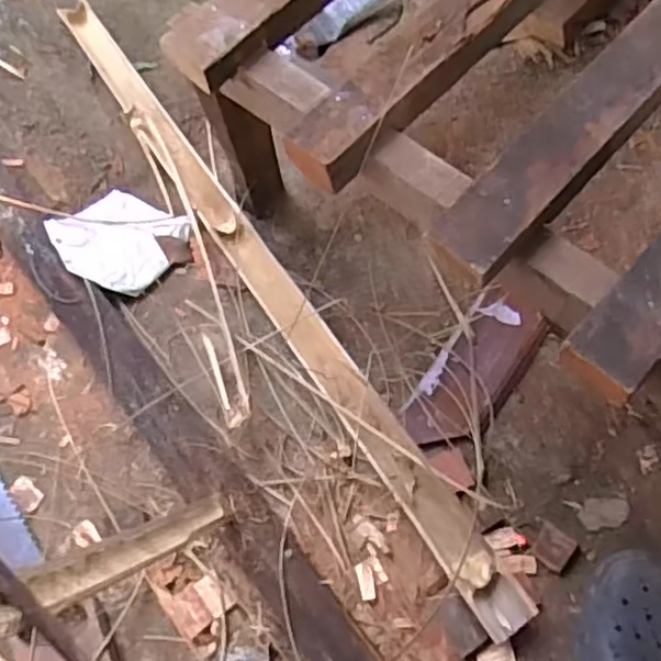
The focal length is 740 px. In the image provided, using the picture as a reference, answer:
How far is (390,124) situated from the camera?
0.644 metres

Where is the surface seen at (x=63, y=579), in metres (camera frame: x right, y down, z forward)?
(-0.159, 0.148, 0.442)

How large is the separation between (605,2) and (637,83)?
475mm

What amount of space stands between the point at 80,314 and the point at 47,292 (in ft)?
0.196

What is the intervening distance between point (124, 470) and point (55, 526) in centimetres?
9.3

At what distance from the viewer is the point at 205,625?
76.5 cm

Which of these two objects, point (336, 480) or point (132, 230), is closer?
point (336, 480)

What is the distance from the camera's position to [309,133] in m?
0.635

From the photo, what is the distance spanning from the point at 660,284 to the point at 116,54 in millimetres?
868

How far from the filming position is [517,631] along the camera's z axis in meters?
0.715

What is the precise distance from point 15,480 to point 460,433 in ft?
1.670

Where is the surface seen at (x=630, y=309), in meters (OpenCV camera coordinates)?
(0.217, -0.015, 0.525)

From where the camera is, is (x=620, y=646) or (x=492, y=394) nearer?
(x=620, y=646)

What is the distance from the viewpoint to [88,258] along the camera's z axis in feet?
3.043

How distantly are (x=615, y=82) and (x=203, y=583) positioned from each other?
62.9 centimetres

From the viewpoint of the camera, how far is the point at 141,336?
0.897 metres

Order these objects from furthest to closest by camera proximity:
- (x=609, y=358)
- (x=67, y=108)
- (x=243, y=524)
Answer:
1. (x=67, y=108)
2. (x=243, y=524)
3. (x=609, y=358)

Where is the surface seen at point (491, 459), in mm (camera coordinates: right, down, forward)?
(177, 142, 802)

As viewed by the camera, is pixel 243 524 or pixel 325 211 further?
pixel 325 211

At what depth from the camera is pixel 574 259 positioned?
0.574 m

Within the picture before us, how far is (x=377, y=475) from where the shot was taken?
79.2 centimetres

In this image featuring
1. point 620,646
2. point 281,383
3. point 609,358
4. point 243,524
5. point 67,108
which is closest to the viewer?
point 609,358

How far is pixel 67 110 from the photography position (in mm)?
1080
